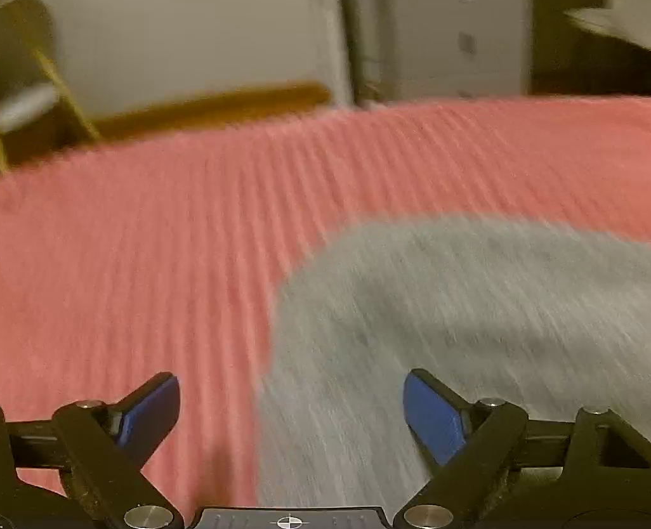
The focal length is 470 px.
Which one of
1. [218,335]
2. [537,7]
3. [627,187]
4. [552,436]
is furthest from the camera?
[537,7]

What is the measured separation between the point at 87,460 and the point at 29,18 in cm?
195.7

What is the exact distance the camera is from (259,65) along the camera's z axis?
164.4 cm

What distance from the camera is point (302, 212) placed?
0.304 metres

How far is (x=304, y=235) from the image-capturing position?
0.931 ft

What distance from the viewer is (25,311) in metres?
0.264

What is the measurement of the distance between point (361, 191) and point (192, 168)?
145 mm

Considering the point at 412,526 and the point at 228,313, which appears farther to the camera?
the point at 228,313

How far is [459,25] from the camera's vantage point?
114.8 centimetres

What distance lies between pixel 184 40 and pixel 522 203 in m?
1.615

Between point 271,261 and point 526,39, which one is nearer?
point 271,261

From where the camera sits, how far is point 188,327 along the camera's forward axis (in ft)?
0.792

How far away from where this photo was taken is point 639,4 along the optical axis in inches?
36.36

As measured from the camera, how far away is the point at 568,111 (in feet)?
1.259

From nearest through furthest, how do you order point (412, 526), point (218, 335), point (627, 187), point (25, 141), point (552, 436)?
point (412, 526) → point (552, 436) → point (218, 335) → point (627, 187) → point (25, 141)

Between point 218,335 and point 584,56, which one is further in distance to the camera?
point 584,56

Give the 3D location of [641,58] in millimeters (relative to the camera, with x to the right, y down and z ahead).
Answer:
(1058, -674, 1217)

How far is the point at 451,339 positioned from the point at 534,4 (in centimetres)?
137.3

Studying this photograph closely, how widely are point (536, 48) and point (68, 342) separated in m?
1.474

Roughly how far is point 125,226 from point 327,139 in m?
0.172

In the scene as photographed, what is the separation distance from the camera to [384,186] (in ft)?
1.035

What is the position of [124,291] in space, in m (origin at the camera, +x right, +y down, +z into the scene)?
(-0.119, 0.016, 0.268)

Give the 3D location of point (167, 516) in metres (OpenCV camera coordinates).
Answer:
(-0.022, 0.037, 0.061)
